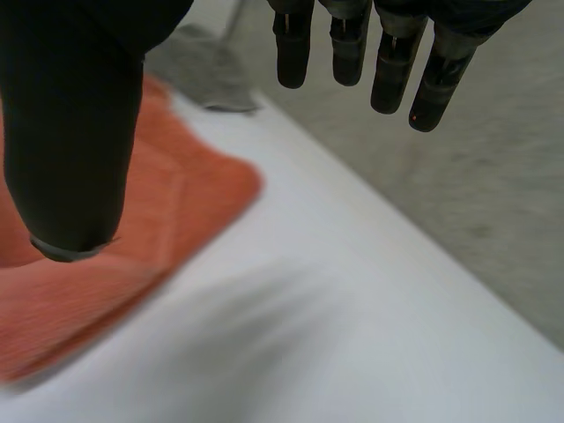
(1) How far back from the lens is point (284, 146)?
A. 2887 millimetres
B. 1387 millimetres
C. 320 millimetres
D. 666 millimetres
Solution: D
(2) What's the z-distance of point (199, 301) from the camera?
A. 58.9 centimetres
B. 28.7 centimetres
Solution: B
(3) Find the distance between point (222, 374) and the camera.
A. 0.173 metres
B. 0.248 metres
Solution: B
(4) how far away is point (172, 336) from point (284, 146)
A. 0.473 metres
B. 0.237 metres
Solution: A
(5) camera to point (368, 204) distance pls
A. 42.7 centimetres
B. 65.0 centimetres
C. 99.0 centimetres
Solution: B
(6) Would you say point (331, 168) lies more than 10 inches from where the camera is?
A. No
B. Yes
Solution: B
